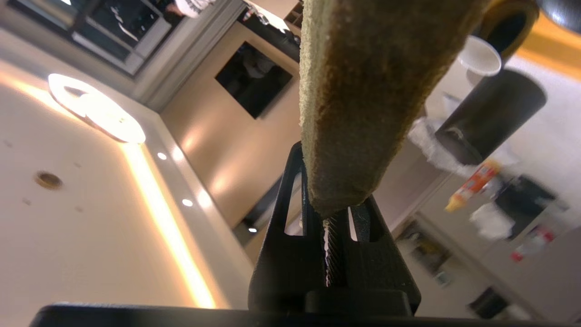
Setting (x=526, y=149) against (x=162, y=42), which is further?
(x=162, y=42)

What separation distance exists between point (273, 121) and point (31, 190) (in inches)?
93.31

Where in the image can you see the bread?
(363, 91)

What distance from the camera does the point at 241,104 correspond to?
3.89 meters

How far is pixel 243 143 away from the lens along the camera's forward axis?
3700mm

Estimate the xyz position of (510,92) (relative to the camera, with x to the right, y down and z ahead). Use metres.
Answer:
(0.443, -0.144, 0.586)

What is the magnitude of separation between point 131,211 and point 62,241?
28.57 inches

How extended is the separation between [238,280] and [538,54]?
3.15m

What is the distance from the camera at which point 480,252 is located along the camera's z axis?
1965 mm

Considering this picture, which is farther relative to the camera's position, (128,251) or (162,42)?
(162,42)

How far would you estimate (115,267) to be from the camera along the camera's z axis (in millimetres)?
2295

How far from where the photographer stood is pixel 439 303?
2147 millimetres

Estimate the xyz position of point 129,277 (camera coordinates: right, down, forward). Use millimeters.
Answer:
(-1292, 902, 2311)

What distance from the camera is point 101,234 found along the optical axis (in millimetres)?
2436

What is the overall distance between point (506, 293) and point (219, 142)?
329.9 centimetres

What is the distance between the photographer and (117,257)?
2378 millimetres

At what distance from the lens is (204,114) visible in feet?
13.67

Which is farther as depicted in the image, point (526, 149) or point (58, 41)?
point (58, 41)
